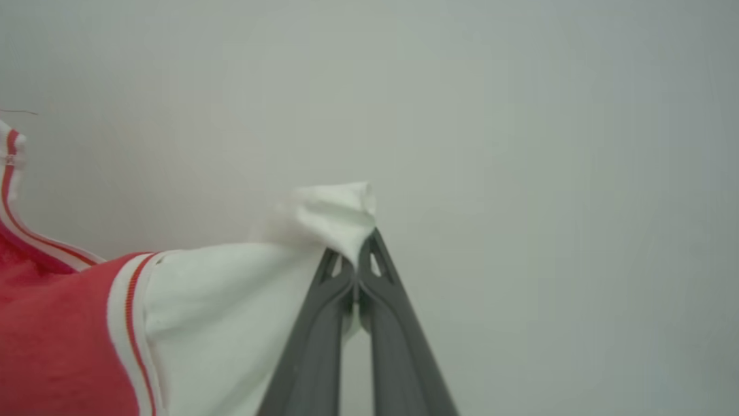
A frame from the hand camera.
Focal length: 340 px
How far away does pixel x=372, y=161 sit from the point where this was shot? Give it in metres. 0.32 m
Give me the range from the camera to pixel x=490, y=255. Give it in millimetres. 330 mm
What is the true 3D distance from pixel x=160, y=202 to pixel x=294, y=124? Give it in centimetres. 17 cm
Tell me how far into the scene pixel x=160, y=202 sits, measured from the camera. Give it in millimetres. 332 mm
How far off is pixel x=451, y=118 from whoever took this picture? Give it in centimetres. 31 cm
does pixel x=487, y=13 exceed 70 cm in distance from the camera Nope
